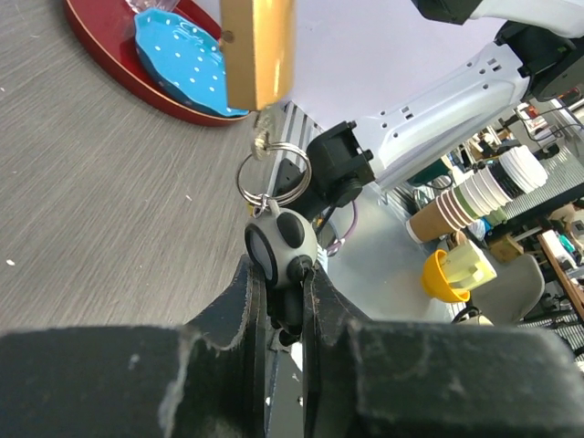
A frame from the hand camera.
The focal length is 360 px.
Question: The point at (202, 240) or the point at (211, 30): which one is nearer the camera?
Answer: point at (202, 240)

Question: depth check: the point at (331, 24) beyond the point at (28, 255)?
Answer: Yes

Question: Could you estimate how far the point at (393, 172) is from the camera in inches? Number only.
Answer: 32.4

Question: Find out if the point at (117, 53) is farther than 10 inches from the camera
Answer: Yes

